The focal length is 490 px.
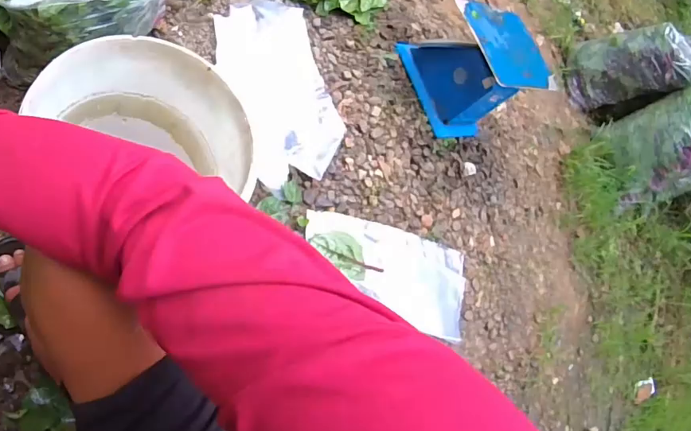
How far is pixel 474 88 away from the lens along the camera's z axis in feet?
4.334

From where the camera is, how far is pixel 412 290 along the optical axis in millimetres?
1063

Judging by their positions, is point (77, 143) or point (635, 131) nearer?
point (77, 143)

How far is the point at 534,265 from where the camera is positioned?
137.4cm

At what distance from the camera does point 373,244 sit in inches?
40.73

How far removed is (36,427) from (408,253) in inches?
32.10

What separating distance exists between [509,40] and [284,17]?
1.845ft

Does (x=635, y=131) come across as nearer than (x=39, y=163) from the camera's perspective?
No

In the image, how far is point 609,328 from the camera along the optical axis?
158.7 centimetres

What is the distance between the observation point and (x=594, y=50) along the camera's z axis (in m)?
1.668

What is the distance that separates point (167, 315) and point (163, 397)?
6.72 inches

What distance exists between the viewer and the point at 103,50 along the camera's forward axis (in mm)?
573

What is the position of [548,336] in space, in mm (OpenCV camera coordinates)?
(594, 341, 1285)

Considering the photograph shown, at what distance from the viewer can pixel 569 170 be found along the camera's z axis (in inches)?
62.27

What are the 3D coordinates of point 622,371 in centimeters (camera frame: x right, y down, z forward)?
(106.9, 57.4, 155.5)

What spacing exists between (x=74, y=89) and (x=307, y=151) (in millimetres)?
508

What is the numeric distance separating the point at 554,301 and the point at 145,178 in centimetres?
139.5

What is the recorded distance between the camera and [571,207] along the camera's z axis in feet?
4.961

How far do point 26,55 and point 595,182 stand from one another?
1680mm

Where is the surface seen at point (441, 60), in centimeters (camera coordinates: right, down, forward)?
(28.9, -43.3, 134.2)
